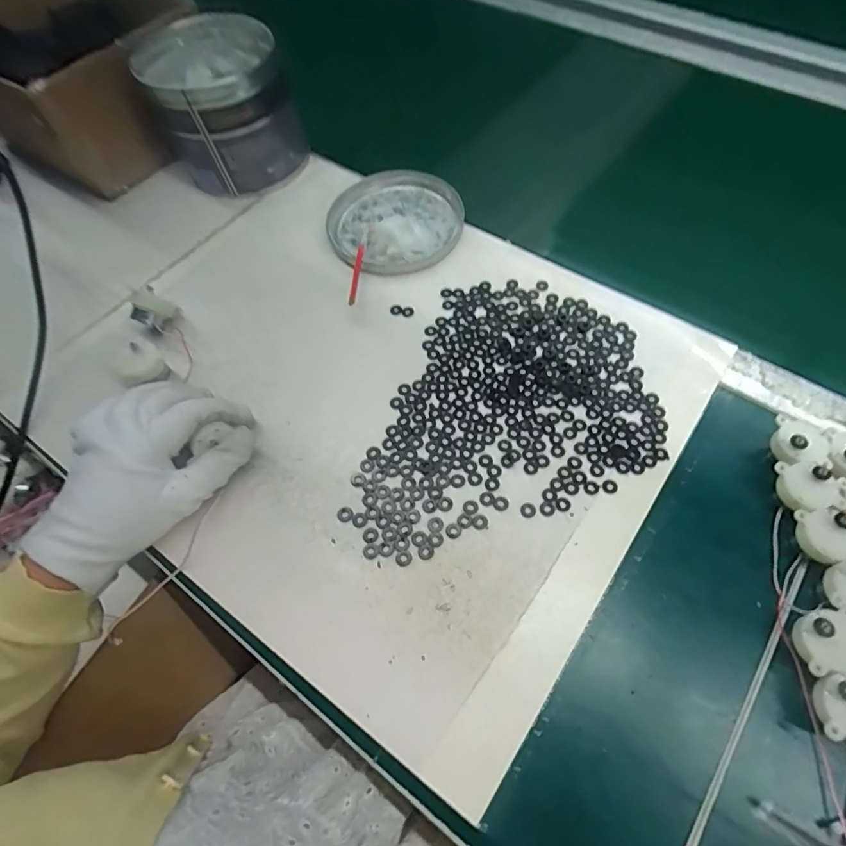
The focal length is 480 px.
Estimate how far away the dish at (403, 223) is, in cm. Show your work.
Edges: (325, 223), (464, 223)
Physical size ≈ 13.7 cm
Apparent size = 464 − 325 = 139 px
Depth = focal length × physical size / apparent size = 480 × 13.7 / 139 = 47.3 cm
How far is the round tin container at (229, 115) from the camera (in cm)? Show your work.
Edges: (184, 17), (269, 188)
Physical size ≈ 19.6 cm
Apparent size = √((269 − 184)² + (188 − 17)²) = 191 px
Depth = focal length × physical size / apparent size = 480 × 19.6 / 191 = 49.3 cm
